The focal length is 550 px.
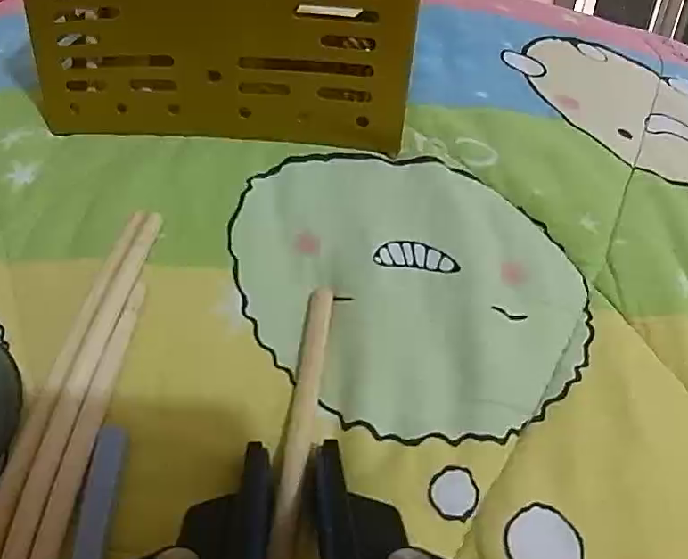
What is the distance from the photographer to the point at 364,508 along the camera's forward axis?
9.3 centimetres

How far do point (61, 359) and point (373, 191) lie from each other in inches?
4.42

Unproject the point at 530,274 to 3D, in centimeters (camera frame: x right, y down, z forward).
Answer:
(5.8, -0.2, 16.5)

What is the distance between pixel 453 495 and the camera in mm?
115

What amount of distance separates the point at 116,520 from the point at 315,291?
80 mm

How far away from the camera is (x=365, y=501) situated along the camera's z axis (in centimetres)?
9.6

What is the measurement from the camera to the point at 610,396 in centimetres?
13.6

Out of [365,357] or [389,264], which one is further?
[389,264]

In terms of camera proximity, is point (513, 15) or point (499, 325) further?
point (513, 15)

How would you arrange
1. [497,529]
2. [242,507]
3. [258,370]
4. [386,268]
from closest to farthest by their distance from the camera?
[242,507] < [497,529] < [258,370] < [386,268]

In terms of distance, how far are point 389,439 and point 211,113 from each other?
0.464 feet

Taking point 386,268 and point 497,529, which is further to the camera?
point 386,268

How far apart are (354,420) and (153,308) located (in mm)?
62

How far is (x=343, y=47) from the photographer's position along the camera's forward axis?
7.18 inches

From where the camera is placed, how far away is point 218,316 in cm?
14.3

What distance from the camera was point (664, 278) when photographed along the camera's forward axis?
168mm

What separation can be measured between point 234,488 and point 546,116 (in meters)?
0.210

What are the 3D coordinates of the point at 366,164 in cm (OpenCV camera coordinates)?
(0.9, -4.1, 19.6)

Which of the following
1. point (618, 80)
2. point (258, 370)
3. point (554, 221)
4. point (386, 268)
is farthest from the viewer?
point (618, 80)

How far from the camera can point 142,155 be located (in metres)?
0.193

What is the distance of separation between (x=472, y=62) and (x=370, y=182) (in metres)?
0.128

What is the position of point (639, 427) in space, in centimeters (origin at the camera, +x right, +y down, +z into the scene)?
(8.1, 3.8, 12.9)

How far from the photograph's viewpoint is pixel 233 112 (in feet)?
0.659
